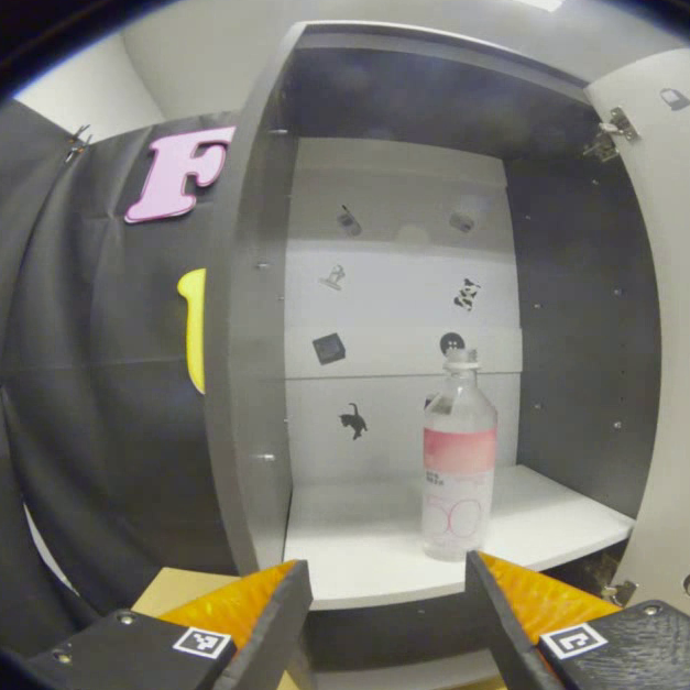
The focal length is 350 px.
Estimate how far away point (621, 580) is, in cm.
27.0
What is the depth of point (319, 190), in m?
0.45
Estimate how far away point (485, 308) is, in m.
0.52
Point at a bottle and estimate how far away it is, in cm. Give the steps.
Location: (460, 414)
Opposite edges: (424, 453), (496, 455)
Span in the image = sqrt((496 - 424)^2 + (455 - 453)^2) = 72 px
True span ≈ 5.7 cm
Distance from the camera = focal length * true span / span in the image = 350 * 5.7 / 72 = 27.7 cm
